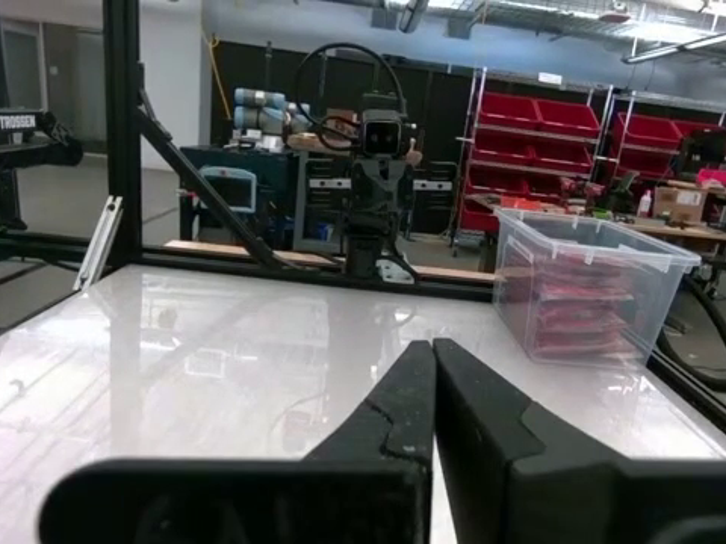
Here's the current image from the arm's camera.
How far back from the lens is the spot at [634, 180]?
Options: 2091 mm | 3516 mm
3516 mm
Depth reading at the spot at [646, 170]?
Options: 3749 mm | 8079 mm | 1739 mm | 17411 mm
3749 mm
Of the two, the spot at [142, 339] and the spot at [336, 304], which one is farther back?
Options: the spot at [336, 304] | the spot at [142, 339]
the spot at [336, 304]
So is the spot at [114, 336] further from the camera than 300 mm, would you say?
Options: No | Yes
Yes
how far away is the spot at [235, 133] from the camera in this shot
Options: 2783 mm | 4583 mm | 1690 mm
2783 mm
